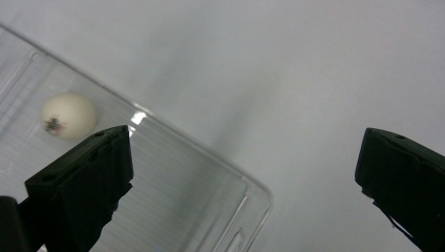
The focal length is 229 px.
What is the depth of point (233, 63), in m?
0.225
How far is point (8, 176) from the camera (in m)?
0.210
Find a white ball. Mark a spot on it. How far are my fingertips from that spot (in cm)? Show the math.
Where the fingertips would meet: pixel (242, 141), depth: about 11.4 cm
White ball: pixel (68, 114), depth: about 21.5 cm
Forward = object depth - fingertip depth = 21.5 - 11.4 = 10.1 cm
Right of the fingertips: about -15.6 cm
Down from the fingertips: about -1.8 cm
Distance = sqrt(forward^2 + right^2 + down^2) = sqrt(10.1^2 + (-15.6)^2 + (-1.8)^2) = 18.7 cm
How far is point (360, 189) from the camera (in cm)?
21.7
